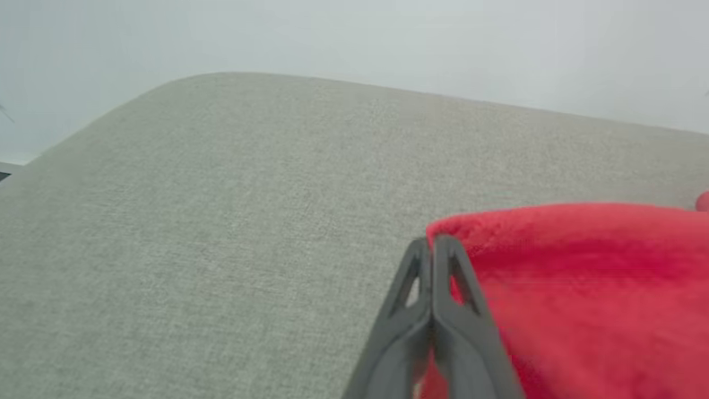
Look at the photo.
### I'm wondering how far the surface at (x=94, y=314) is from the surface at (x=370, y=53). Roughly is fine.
46 centimetres

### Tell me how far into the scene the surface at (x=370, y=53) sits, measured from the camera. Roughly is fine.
58 centimetres

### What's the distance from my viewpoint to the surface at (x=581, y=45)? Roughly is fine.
50 centimetres

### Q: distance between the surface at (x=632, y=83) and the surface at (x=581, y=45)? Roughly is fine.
8 centimetres

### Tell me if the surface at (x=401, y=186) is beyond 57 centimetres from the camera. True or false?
false

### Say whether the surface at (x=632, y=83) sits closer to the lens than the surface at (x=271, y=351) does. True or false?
false

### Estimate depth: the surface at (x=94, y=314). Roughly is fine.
20 centimetres

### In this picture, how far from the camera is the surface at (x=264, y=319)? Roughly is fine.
19 centimetres

